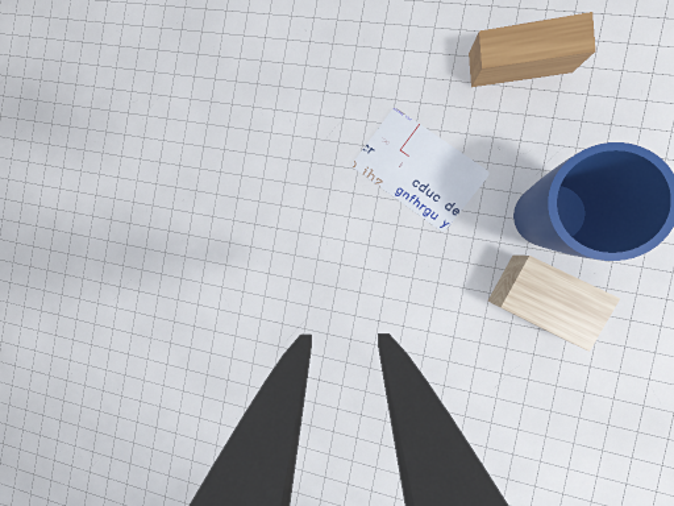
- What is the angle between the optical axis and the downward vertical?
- 8 degrees.
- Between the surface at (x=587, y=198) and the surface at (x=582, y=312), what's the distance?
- 7.4cm.
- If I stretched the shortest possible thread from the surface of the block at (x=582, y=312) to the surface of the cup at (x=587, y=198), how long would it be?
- 0.9cm.
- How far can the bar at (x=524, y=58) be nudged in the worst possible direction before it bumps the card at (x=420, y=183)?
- 4.2cm.
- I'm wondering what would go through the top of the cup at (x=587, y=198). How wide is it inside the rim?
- 5.2cm.
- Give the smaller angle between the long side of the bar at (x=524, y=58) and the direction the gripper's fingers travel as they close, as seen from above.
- 3 degrees.
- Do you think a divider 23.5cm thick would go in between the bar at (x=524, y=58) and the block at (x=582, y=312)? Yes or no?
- No.
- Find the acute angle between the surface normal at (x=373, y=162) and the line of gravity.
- 0 degrees.
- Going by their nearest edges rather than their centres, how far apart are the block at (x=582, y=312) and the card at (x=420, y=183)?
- 4.8cm.
